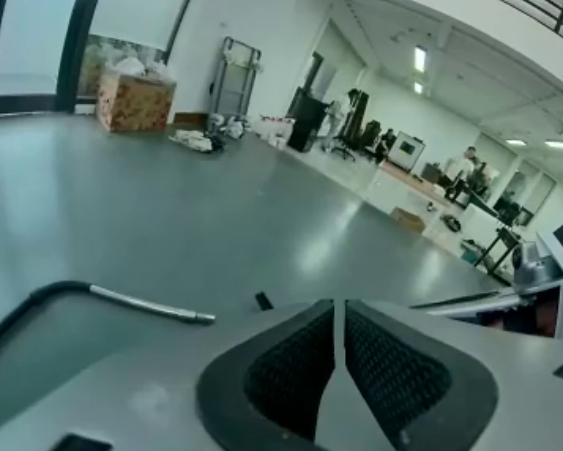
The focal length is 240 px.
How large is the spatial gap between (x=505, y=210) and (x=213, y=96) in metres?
8.234

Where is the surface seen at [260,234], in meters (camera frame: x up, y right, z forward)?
(-0.056, -0.131, 1.558)

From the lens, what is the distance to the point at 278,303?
1.159 metres

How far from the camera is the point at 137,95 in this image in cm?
177.8

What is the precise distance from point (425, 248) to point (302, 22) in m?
3.546

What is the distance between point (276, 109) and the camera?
12.411 ft

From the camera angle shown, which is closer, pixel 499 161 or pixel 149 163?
pixel 149 163

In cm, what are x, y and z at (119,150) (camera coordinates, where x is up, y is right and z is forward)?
(51.1, -124.9, 166.1)

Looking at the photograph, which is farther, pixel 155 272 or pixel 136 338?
pixel 155 272

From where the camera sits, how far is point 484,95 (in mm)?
3174

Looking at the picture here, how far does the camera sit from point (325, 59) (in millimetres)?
4268

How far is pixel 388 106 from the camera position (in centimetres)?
584.5

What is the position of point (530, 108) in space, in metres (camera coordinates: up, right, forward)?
(1.894, 4.172, 2.344)

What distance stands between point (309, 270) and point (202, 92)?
2.308m

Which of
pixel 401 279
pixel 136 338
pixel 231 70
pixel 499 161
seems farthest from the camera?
pixel 499 161

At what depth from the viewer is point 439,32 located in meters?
2.129

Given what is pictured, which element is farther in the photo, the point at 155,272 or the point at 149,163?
the point at 149,163

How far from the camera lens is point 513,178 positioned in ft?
16.456

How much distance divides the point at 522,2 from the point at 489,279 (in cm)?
330.3

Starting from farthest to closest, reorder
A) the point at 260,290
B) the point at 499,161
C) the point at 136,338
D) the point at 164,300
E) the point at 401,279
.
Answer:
the point at 499,161
the point at 401,279
the point at 260,290
the point at 164,300
the point at 136,338

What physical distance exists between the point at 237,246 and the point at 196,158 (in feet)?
3.591

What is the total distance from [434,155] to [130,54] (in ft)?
23.298

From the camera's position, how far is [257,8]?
2.131 metres
